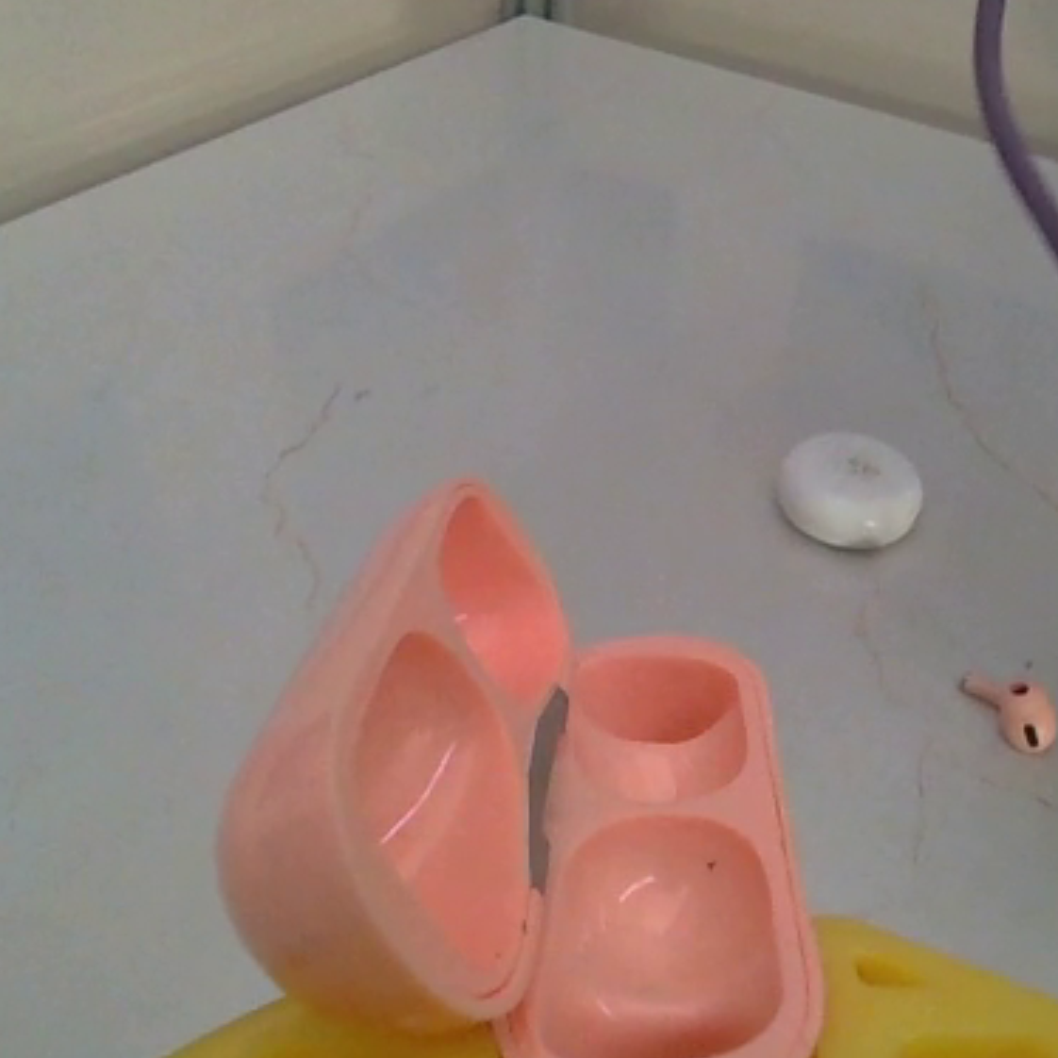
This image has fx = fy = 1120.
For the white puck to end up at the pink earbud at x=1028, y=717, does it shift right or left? Right.
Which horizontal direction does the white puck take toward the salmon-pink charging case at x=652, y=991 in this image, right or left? Left.
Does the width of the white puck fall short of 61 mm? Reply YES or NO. YES.
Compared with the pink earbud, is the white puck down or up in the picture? Up.
